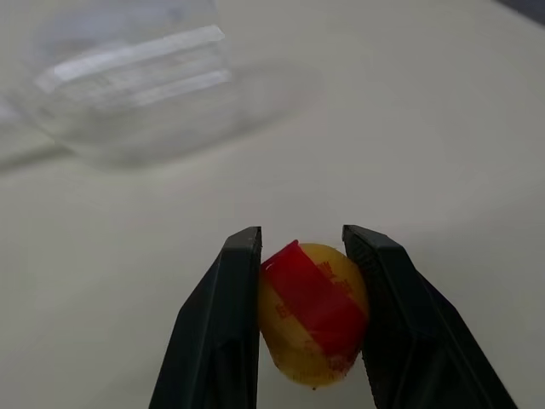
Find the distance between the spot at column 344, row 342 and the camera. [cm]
Maybe 7.0 centimeters.
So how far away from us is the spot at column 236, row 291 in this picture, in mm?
64 millimeters or so.
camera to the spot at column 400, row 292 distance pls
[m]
The depth is 0.064 meters.
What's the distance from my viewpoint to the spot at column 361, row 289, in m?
Around 0.073 meters.
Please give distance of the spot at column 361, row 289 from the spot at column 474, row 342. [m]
Roughly 0.022 meters.
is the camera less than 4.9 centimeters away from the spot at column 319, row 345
Nope.
